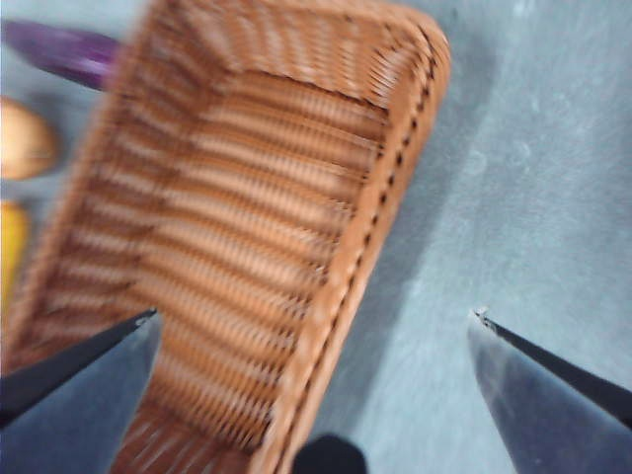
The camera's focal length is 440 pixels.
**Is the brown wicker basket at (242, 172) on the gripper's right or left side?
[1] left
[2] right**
[1]

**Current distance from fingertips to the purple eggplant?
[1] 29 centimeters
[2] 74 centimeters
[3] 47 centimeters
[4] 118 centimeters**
[1]

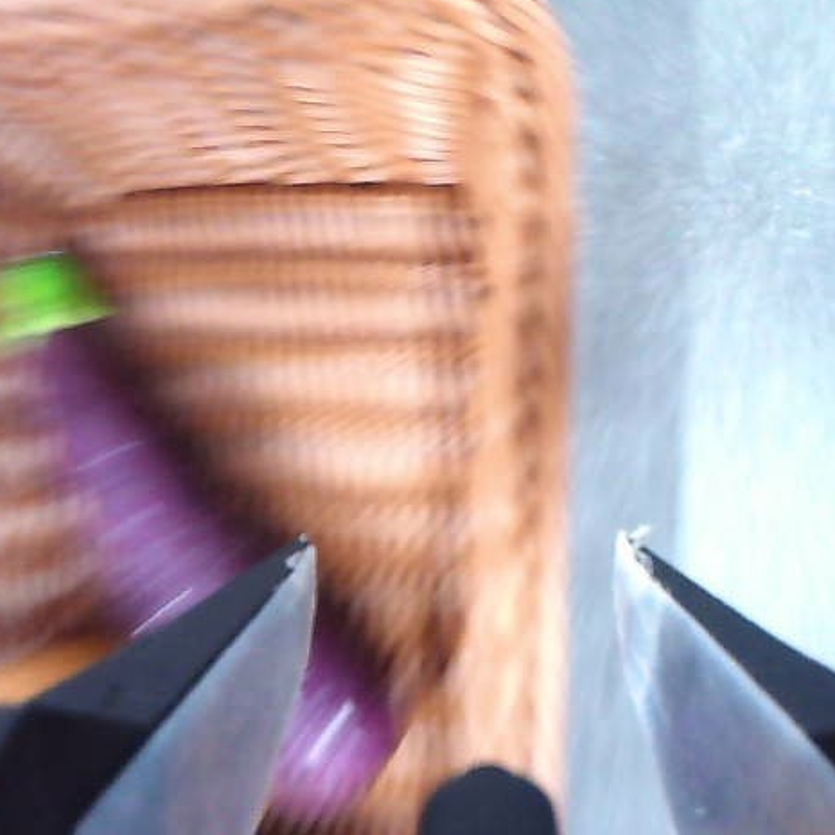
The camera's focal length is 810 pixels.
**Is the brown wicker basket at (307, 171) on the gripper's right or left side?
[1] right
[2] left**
[2]

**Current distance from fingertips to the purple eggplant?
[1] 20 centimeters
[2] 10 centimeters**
[2]

